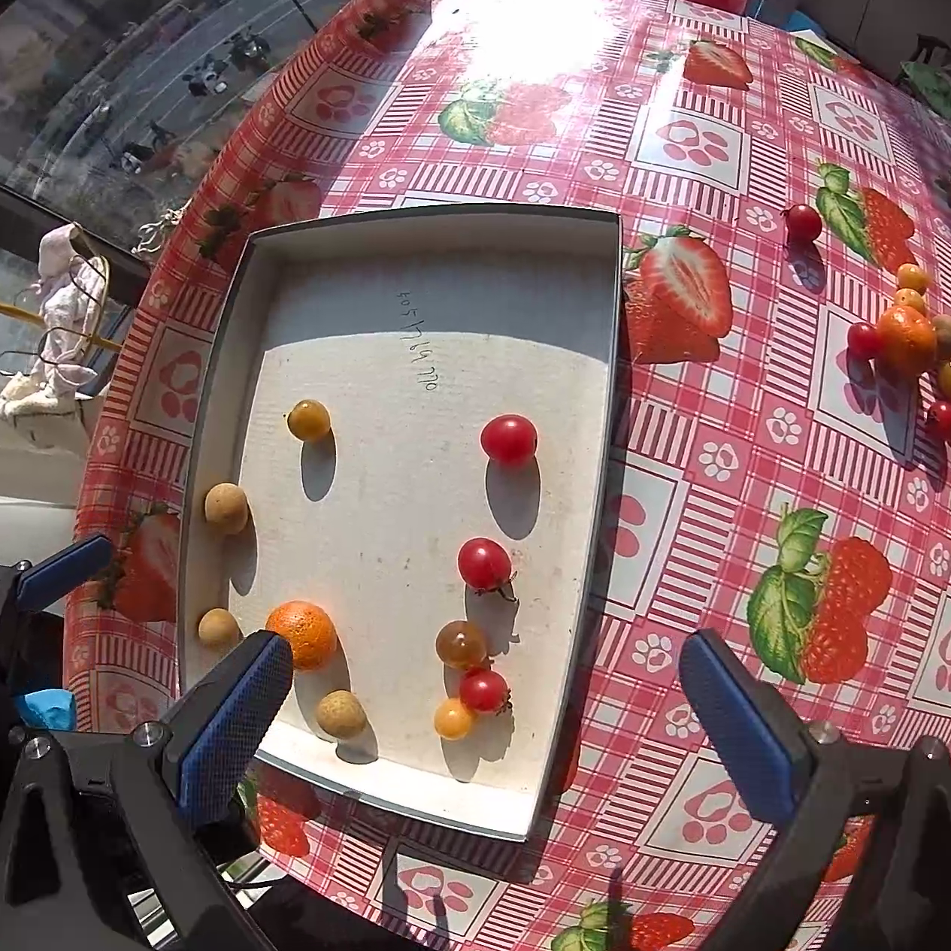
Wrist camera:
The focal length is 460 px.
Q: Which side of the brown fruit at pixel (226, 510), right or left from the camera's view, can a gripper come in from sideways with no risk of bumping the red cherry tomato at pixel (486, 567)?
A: left
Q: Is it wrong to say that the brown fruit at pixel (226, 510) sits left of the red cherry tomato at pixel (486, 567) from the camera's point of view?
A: no
